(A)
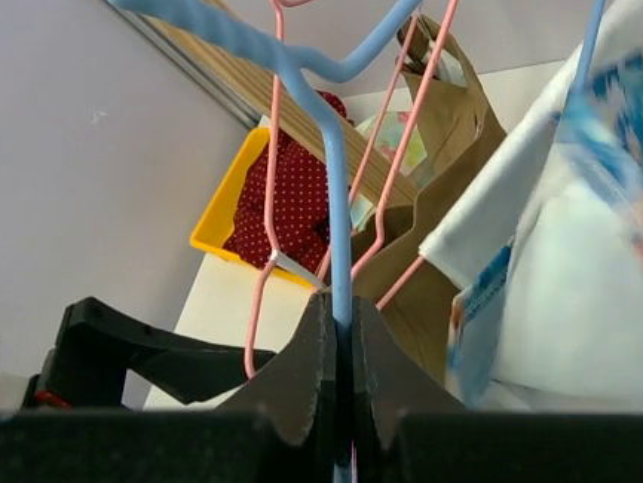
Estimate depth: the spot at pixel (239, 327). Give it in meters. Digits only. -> 0.941
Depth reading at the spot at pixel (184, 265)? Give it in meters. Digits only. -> 1.109
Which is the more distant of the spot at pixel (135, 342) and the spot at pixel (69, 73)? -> spot at pixel (69, 73)
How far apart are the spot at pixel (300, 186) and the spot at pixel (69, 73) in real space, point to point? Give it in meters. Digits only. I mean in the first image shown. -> 0.425
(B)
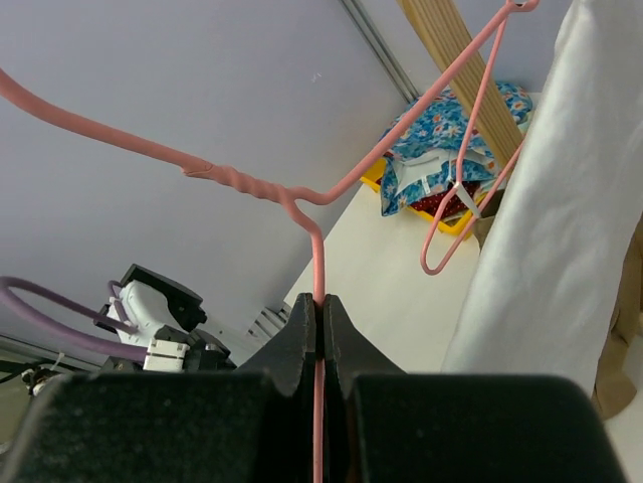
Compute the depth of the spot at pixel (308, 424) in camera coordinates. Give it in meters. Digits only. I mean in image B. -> 0.054
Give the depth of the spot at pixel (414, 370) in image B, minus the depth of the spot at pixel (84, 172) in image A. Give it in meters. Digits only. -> -0.241
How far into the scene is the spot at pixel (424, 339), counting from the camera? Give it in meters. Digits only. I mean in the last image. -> 0.731
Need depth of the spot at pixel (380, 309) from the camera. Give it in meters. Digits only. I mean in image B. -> 0.830
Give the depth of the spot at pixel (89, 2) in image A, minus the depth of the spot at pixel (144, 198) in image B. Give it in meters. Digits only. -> 0.144
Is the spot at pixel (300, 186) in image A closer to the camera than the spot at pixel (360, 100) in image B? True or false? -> True.
